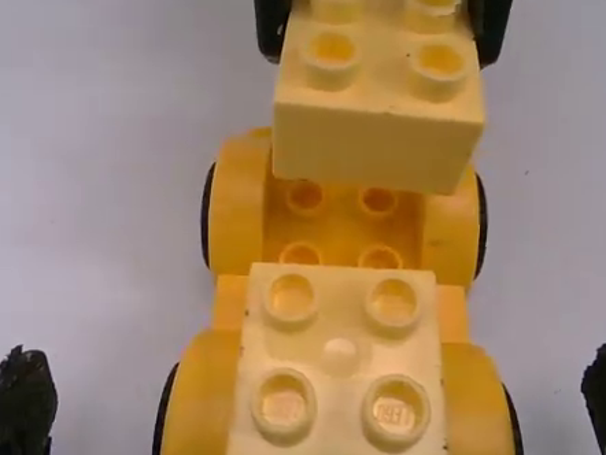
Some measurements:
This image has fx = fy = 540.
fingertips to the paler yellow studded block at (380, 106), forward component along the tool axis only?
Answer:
around 0.8 cm
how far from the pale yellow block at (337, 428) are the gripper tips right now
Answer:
around 1.8 cm
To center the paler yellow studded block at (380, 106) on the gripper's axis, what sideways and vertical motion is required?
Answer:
right by 1.0 cm, then up by 4.8 cm
